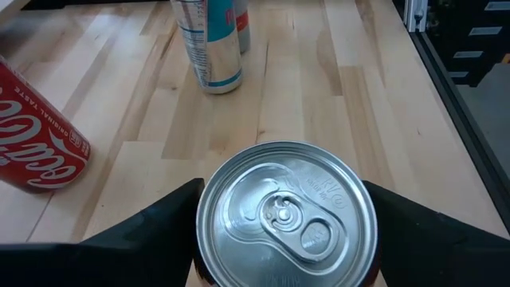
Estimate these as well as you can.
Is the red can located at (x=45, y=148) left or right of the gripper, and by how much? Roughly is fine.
Just about 17 cm left.

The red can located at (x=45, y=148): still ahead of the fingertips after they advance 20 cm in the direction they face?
no

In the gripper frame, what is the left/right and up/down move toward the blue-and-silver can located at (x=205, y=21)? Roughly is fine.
It's 5 cm left and 8 cm up in the gripper's frame.

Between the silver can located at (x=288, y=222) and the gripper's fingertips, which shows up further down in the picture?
In the picture, the silver can located at (x=288, y=222) appears further down.

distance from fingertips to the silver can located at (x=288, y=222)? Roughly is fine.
Roughly 3 cm.

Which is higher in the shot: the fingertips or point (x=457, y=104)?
In the shot, point (x=457, y=104) appears higher than the fingertips.

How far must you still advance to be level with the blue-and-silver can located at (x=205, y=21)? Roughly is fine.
Around 14 cm to go.

